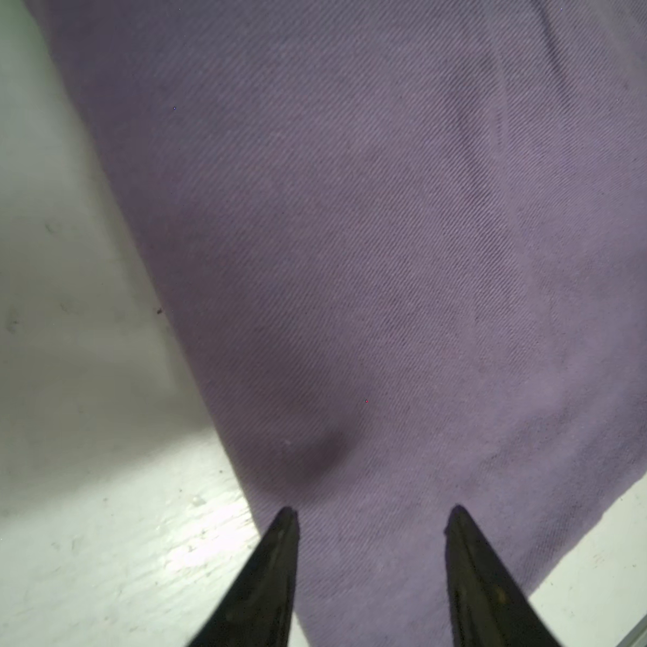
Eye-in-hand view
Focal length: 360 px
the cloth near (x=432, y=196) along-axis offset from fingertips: 2.4 inches
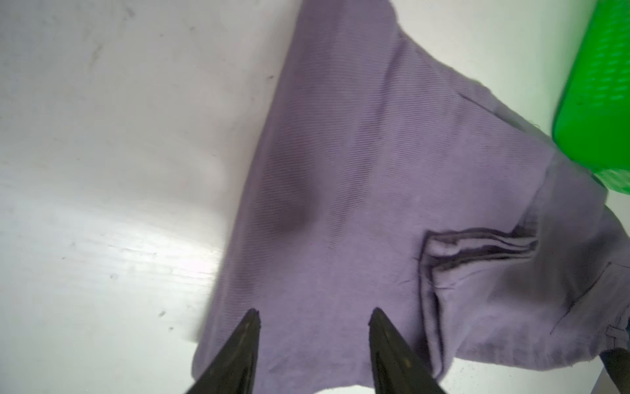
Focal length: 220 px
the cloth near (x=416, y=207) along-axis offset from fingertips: 3.1 inches
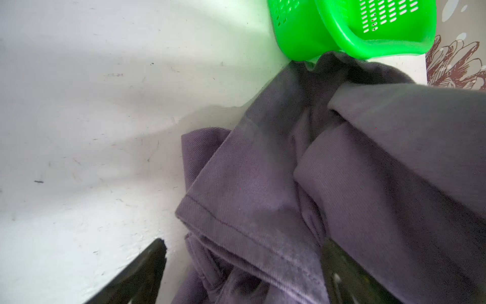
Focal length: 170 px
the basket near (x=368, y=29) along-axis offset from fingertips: 11.5 inches
